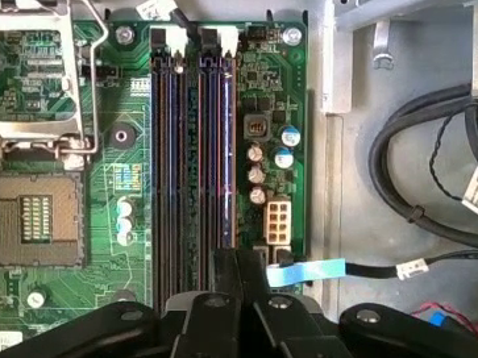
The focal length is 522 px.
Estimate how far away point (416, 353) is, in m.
0.10
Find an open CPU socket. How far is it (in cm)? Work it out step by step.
Pixel: (34, 200)
Edge pixels: (36, 175), (36, 266)
Apparent span = 266 - 175 = 91 px
Physical span ~ 4.0 cm
Depth = focal length * physical span / apparent span = 522 * 4.0 / 91 = 22.9 cm
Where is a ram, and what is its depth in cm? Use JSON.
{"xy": [224, 147], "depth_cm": 21.6}
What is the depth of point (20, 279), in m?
0.23
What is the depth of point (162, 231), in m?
0.22
